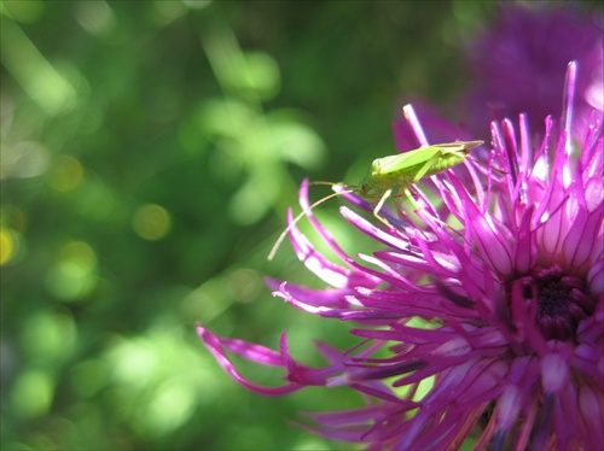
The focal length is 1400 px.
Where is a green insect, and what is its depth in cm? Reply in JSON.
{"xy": [394, 177], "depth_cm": 8.2}
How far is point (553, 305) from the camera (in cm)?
7.7
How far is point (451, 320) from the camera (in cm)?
7.7
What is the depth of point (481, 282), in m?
0.08
